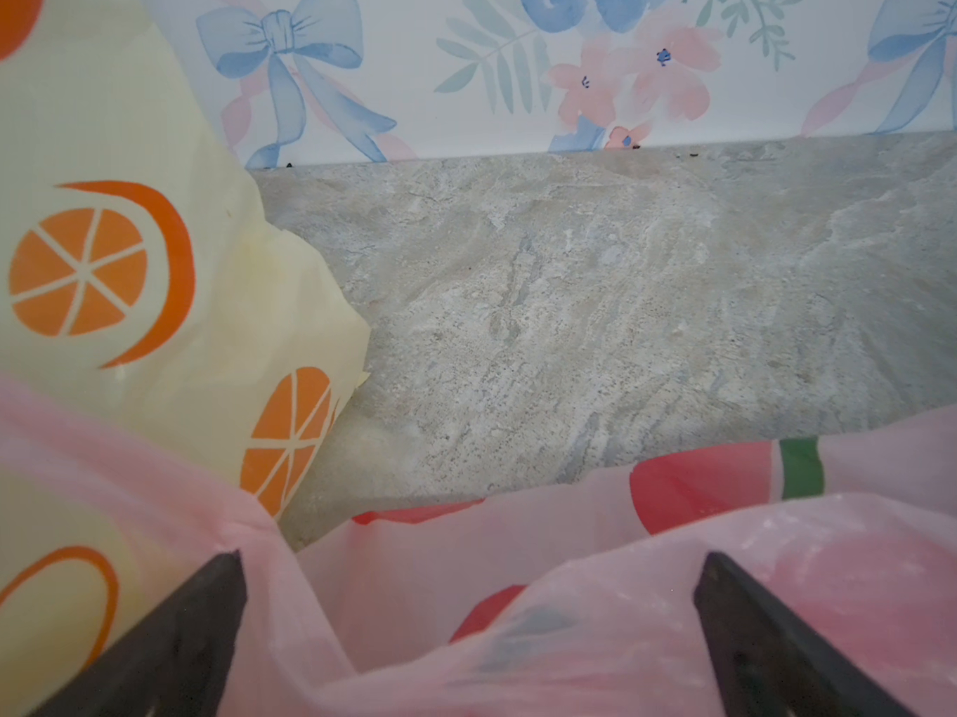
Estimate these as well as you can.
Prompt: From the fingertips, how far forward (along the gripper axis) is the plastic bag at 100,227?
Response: ~0.057 m

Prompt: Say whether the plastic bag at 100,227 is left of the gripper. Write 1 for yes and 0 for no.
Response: 1

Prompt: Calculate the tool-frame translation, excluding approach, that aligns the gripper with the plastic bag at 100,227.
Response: left 0.098 m, up 0.049 m

